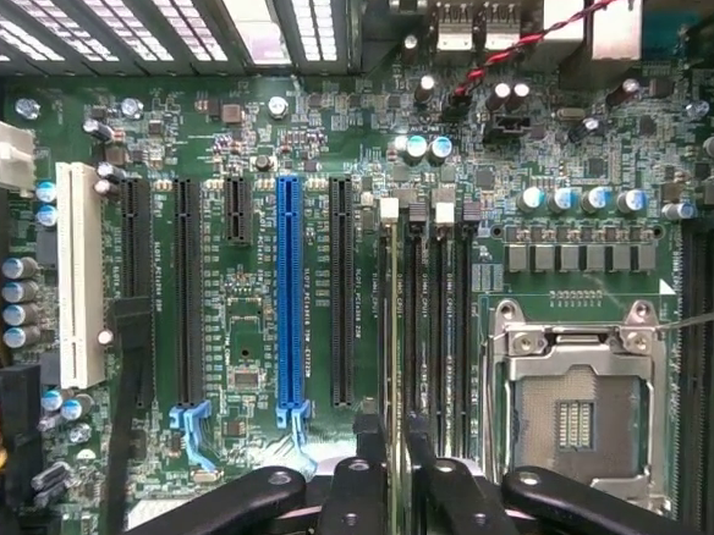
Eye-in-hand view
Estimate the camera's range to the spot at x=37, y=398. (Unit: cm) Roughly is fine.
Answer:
19
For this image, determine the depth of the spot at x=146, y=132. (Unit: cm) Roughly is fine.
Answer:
20
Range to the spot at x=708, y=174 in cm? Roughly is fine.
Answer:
20
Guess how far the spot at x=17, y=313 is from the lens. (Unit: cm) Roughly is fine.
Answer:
19
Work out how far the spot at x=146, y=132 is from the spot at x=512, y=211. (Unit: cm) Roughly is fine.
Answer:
15
